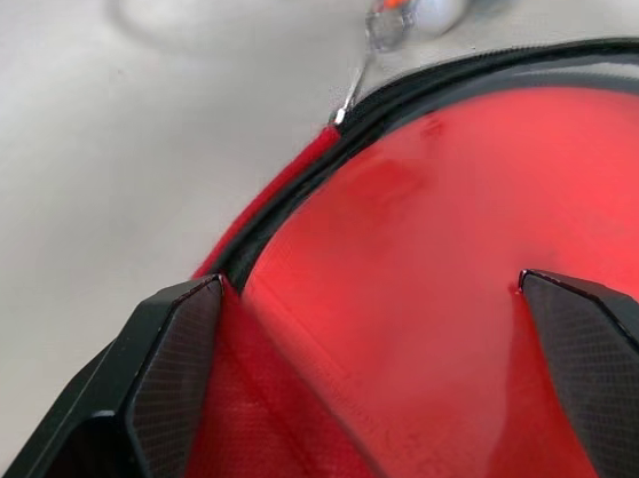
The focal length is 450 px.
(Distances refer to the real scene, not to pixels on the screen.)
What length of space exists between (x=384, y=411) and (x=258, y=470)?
27 millimetres

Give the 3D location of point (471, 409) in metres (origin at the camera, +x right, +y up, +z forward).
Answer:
(0.031, -0.035, 0.090)

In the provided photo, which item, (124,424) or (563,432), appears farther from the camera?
(563,432)

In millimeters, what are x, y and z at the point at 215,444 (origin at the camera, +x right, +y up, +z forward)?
(-20, -39, 84)

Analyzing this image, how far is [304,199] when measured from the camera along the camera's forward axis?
0.11 metres

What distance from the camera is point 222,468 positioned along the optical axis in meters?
0.08

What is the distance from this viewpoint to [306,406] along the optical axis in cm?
9.0

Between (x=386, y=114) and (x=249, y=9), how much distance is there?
8.6cm

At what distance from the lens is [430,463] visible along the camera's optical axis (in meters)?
0.09

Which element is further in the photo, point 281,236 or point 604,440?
point 281,236

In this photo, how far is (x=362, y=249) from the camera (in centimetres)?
10.7

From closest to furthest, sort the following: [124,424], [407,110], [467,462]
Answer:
[124,424]
[467,462]
[407,110]

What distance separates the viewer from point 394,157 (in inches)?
4.64

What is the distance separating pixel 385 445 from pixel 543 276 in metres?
0.05

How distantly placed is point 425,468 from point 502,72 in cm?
11.4

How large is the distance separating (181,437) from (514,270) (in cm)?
8.0

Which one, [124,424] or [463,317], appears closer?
[124,424]

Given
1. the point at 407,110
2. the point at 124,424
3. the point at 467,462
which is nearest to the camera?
the point at 124,424

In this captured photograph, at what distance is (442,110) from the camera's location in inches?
4.98

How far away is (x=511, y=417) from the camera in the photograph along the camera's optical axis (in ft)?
0.29

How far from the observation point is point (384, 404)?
91mm

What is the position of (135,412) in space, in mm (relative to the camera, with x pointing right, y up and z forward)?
(-25, -24, 61)
